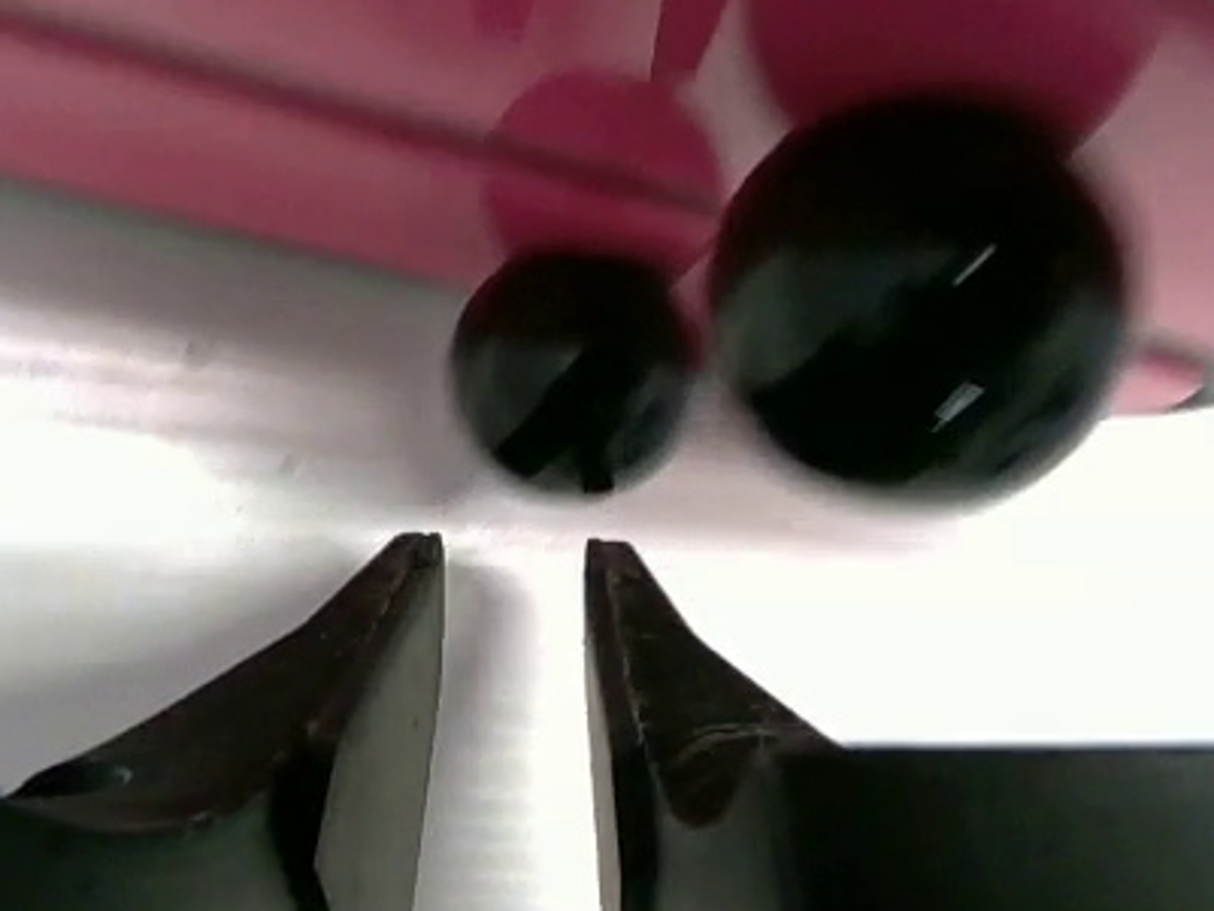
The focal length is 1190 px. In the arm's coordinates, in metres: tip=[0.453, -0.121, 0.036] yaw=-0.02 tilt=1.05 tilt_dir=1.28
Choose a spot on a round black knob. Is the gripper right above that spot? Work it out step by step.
Round black knob: at (915, 270)
Going straight down, the gripper lands at: (446, 564)
Offset right in the picture ≈ -0.005 m (measured in the arm's xy plane; from this camera angle, the point appears right of the landing spot)
Offset up in the picture ≈ 0.019 m
Picture right, in the arm's axes = (cos(yaw), sin(yaw)) = (cos(-0.02), sin(-0.02)) = (1.000, -0.020)
Picture up, in the arm's axes = (-sin(yaw), cos(yaw)) = (0.020, 1.000)
Move = offset right × picture right + offset up × picture up = -0.005 × (1.000, -0.020) + 0.019 × (0.020, 1.000) = (-0.005, 0.019) m
New position = tip + move = (0.453, -0.121) + (-0.005, 0.019) = (0.448, -0.102) m
Length of the move = √((-0.005)² + 0.019²) = 0.01965 m
Lined up (within 0.02 m)? 0.01965 < 0.02, so yes
